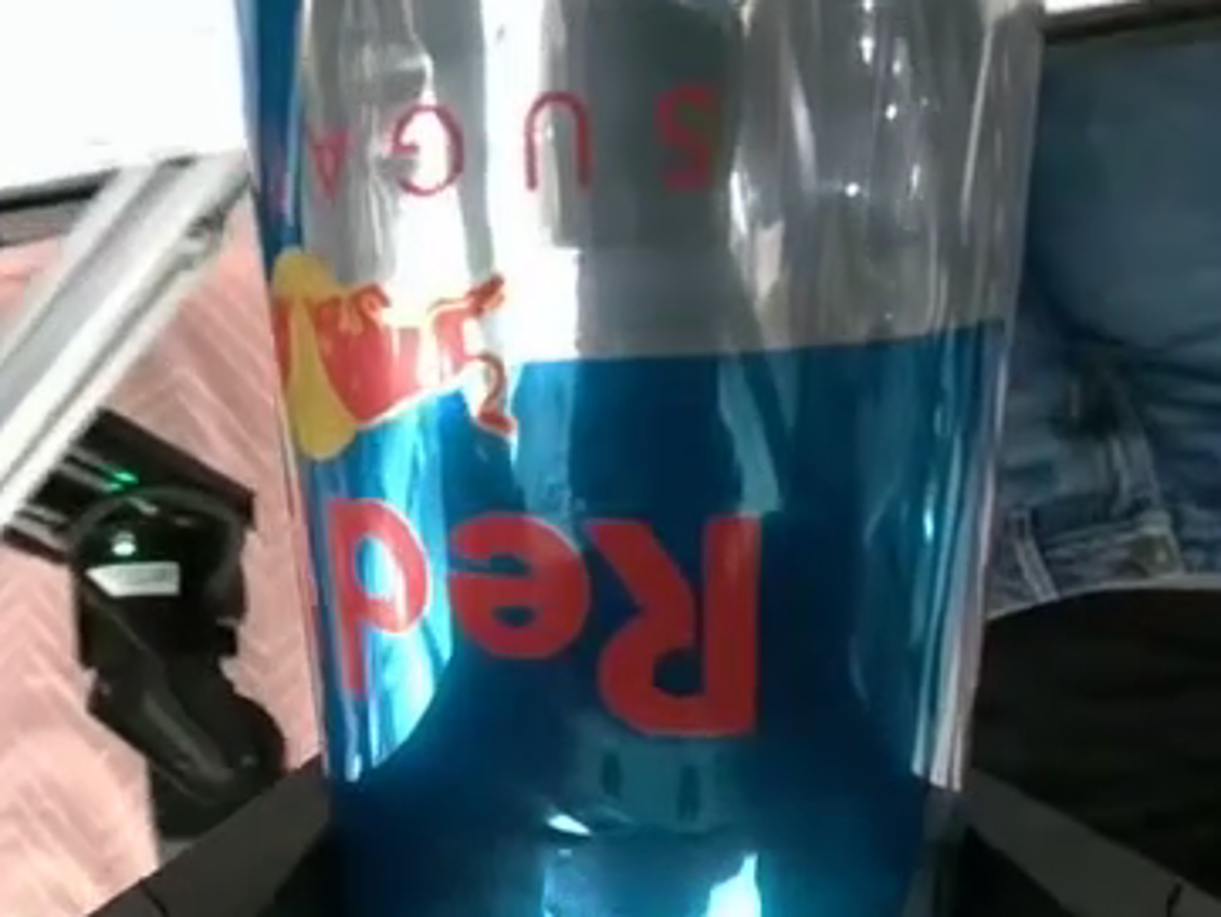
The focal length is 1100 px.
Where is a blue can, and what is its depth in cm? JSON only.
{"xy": [644, 197], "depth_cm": 5.7}
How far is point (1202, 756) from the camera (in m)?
0.563
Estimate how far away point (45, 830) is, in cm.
201.3
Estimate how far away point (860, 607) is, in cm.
6.5
